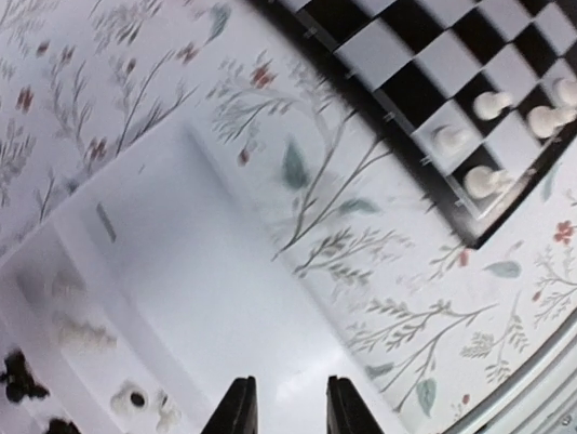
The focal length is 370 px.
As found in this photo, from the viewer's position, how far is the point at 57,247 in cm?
21.5

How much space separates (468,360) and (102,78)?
1.010 feet

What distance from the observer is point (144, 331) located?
0.712 ft

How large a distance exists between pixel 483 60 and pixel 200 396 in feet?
0.911

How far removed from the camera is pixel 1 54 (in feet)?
0.683

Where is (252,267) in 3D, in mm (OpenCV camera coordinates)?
(-21, 30, 213)

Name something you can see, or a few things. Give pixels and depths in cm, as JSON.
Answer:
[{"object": "white rectangular plastic tray", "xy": [232, 307], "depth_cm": 21.5}]

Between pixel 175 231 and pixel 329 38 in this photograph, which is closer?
pixel 329 38

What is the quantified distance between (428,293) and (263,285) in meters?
0.102

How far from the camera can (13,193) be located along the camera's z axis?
215 millimetres

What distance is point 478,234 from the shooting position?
0.644 ft

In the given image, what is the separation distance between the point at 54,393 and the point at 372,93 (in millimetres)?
281

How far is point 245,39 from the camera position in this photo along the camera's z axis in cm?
20.6

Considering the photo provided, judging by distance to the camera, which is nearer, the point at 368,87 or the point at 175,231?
the point at 368,87

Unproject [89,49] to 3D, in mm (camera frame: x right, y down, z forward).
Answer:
(-136, -113, 208)

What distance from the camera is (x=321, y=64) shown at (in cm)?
19.1

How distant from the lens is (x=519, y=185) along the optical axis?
0.632ft

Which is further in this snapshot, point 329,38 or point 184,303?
point 184,303
